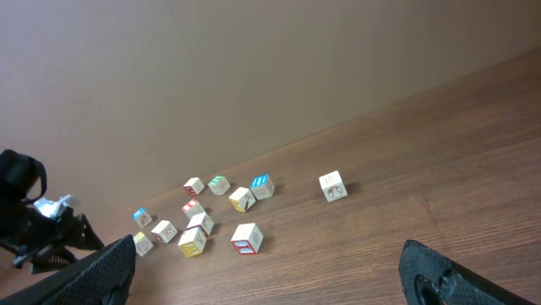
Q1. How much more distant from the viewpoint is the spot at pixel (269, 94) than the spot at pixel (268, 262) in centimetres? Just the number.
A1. 24.5

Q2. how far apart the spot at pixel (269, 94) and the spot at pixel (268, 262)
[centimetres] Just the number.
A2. 36.2

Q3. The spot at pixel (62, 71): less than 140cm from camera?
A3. yes

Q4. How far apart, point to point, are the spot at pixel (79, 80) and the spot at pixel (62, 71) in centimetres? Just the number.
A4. 4.0

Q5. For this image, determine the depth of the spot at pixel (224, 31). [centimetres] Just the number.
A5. 55.1

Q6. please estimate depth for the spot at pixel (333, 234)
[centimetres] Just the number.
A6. 34.2

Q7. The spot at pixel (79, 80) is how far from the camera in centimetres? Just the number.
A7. 62.6

